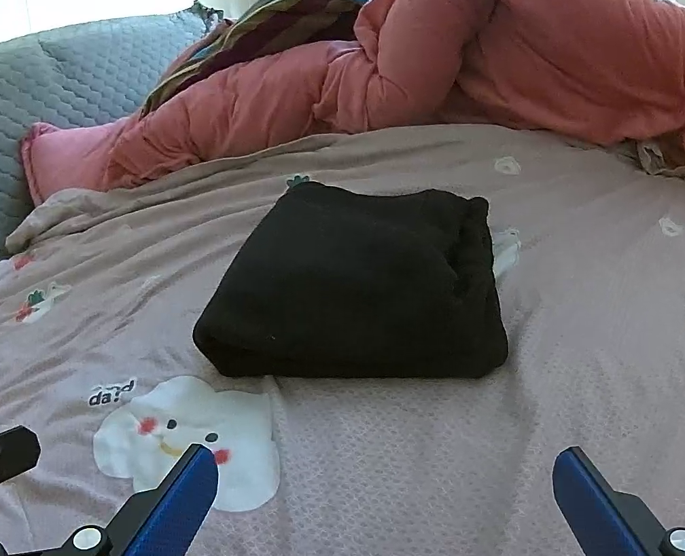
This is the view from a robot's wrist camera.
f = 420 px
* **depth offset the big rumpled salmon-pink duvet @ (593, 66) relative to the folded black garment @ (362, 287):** 166 millimeters.
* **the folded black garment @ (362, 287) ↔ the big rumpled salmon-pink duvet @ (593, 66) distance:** 453 millimeters.
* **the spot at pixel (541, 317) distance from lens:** 264 millimeters.
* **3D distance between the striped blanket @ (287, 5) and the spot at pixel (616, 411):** 788 millimeters.
